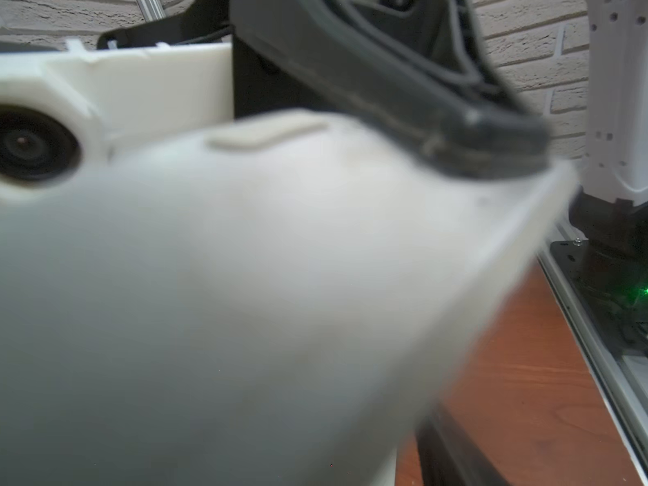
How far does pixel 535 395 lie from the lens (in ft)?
0.885

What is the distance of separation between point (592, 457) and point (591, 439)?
0.050ft

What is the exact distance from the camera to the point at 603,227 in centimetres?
27.5

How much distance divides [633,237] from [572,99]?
34.8cm

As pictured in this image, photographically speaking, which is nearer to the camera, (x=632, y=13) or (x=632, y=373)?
(x=632, y=13)

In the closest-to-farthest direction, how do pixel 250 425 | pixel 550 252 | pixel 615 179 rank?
pixel 250 425 < pixel 615 179 < pixel 550 252

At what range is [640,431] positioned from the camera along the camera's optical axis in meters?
0.224

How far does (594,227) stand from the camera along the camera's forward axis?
11.25 inches

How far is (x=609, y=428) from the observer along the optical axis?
0.233 m

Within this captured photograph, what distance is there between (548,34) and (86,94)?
2.091 ft

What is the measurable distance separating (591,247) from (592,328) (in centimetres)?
9.1

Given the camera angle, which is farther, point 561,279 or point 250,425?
point 561,279

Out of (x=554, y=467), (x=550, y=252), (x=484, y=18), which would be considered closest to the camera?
(x=554, y=467)

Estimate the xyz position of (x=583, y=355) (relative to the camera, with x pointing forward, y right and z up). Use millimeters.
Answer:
(293, 298, -121)

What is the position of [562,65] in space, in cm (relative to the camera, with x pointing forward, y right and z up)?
(45.6, 41.2, 28.6)

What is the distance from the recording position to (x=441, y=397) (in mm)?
293

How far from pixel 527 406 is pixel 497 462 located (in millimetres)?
65

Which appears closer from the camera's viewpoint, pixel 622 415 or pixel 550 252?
pixel 622 415

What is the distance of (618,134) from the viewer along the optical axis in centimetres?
22.9

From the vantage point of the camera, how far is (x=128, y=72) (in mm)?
89

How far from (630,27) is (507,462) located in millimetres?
344

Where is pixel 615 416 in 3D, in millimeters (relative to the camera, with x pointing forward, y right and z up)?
(241, 280, -155)

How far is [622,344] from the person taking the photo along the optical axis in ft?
0.930
